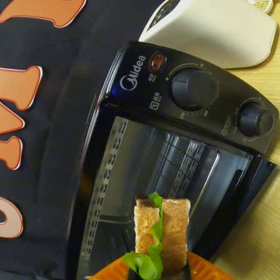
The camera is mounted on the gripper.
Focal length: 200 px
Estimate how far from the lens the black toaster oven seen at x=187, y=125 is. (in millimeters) 135 mm
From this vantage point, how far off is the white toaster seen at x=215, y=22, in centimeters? 17.0 cm
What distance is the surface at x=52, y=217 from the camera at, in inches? 25.5 in
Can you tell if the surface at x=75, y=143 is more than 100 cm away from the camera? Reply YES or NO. NO
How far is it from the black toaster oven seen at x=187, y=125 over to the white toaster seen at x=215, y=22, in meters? 0.145 m
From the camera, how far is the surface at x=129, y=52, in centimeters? 11.7 cm
